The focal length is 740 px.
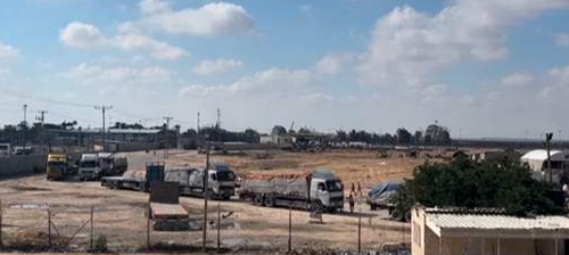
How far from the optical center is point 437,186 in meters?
30.9

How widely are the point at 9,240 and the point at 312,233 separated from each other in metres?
14.4

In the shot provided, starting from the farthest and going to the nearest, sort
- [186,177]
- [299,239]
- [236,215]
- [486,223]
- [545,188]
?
[186,177], [236,215], [299,239], [545,188], [486,223]

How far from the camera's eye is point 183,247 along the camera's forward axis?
3048 cm

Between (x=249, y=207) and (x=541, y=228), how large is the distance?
30485mm

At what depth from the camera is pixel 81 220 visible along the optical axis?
43330 millimetres

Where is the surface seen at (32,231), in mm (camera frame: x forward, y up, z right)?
(37042, -5121, -12369)

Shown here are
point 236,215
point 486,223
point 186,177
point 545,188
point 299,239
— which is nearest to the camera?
point 486,223

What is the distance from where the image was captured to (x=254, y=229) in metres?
39.4

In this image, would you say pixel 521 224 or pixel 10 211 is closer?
pixel 521 224

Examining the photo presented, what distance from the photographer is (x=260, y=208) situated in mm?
51701

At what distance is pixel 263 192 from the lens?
5374 centimetres

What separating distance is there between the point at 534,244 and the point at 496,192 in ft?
12.5

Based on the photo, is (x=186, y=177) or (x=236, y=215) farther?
(x=186, y=177)

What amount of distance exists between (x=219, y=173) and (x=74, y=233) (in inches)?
893

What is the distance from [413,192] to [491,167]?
347 centimetres

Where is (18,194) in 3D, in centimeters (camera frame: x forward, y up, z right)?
(6119, -540, -2151)

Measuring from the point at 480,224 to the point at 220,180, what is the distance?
3514 centimetres

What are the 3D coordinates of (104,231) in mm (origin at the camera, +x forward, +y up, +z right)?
(37717, -5234, -9047)

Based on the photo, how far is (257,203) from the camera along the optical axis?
54090 millimetres

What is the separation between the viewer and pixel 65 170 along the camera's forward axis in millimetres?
78965

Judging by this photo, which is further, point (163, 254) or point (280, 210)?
point (280, 210)

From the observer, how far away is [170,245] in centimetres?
3058
